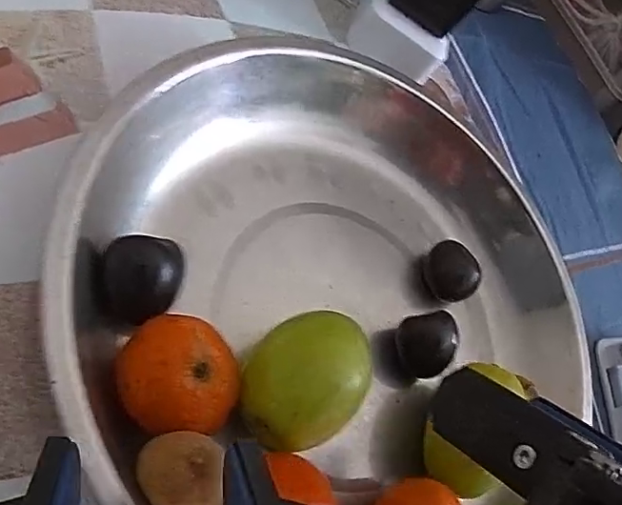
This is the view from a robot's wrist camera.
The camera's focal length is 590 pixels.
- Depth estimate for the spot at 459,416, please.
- 14.2cm.
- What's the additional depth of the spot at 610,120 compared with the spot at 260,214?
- 30.1cm.
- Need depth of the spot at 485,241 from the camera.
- 27.8cm.
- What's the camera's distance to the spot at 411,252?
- 26.2cm.
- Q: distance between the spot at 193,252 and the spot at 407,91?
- 12.6cm.
